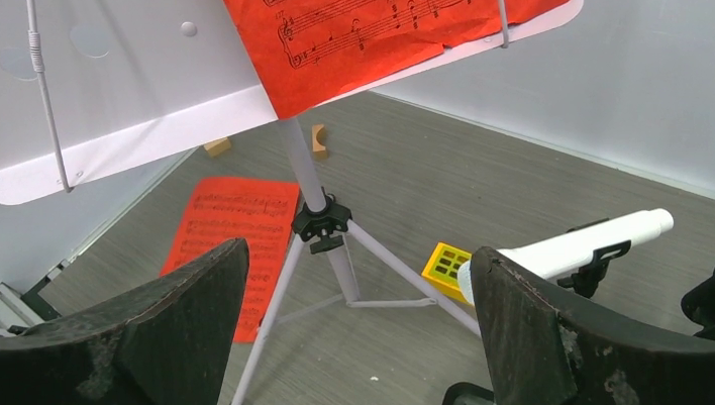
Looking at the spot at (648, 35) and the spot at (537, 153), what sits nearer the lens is the spot at (648, 35).
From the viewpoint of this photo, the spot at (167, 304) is 9.1 centimeters away.
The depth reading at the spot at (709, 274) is 60.6 centimeters.
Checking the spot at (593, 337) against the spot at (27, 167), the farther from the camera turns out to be the spot at (27, 167).
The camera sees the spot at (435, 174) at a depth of 79.7 centimeters.
